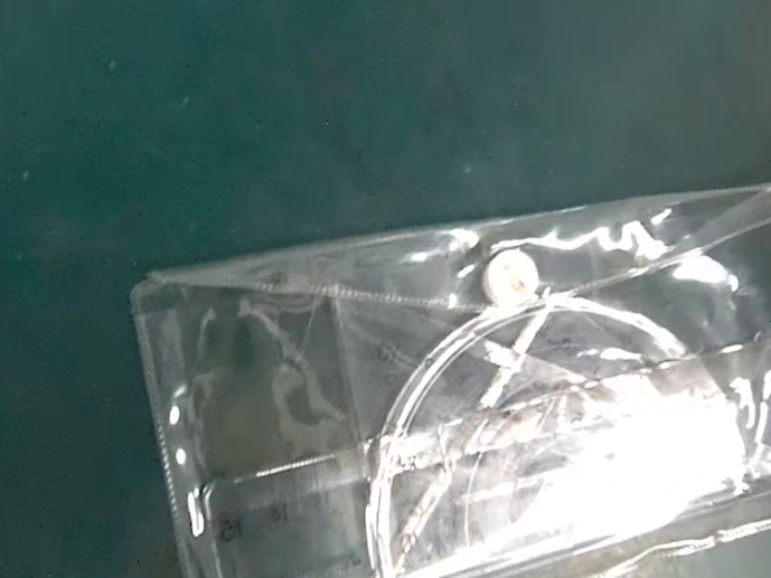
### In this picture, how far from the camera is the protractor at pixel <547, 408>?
about 188mm

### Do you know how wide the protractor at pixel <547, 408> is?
about 59mm

